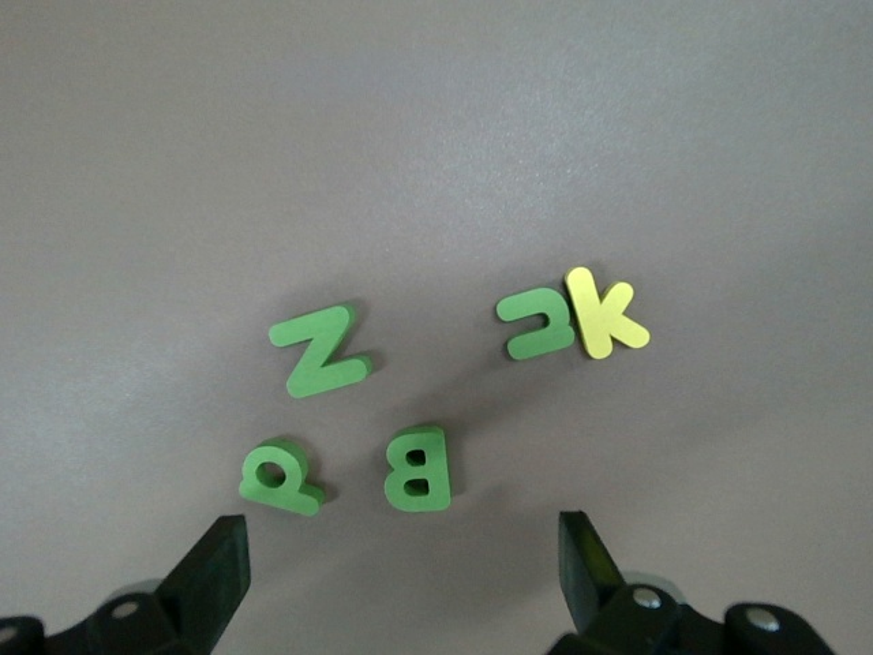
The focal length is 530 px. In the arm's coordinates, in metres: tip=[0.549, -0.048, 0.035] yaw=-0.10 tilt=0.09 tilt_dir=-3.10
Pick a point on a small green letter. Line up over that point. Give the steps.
Small green letter: at (416, 483)
Going straight down, the gripper lands at: (418, 475)
Error right in the picture ≈ -0.001 m
Error up in the picture ≈ -0.005 m
Picture right, in the arm's axes = (cos(yaw), sin(yaw)) = (cos(-0.10), sin(-0.10)) = (0.995, -0.100)
Picture up, in the arm's axes = (-sin(yaw), cos(yaw)) = (0.100, 0.995)
Move = error right × picture right + error up × picture up = -0.001 × (0.995, -0.100) + (-0.005) × (0.100, 0.995) = (-0.001, -0.005) m
Goal = tip + move = (0.549, -0.048) + (-0.001, -0.005) = (0.548, -0.053) m
Length of the move = √((-0.001)² + (-0.005)²) = 0.005 m
Lined up before moving (within 0.02 m)? 0.005 < 0.02, so yes
